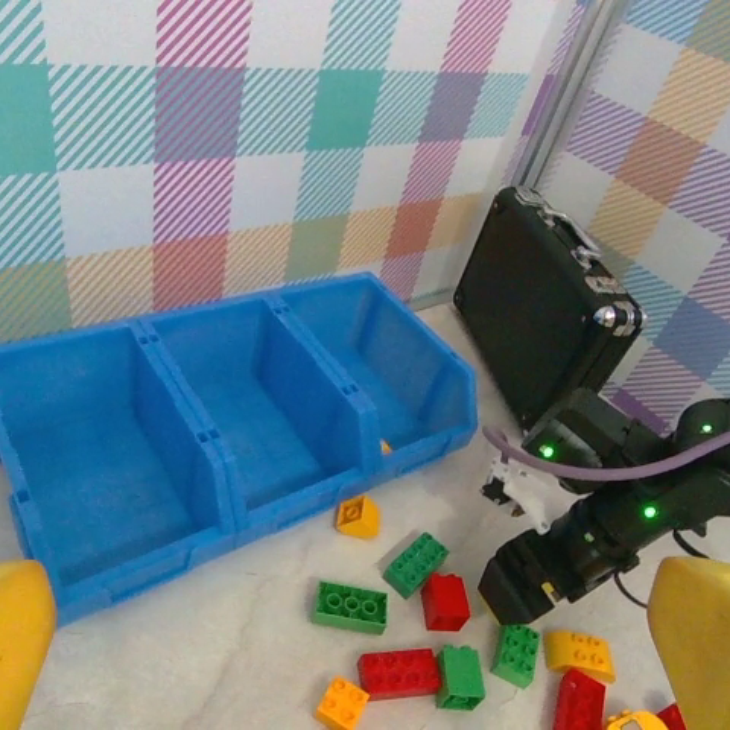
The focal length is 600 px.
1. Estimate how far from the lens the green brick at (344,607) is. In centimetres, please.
Looks like 52.2 cm.
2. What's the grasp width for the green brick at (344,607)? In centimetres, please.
That'd be about 3.4 cm.
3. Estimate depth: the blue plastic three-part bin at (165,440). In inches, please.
Somewhere near 22.7 in.
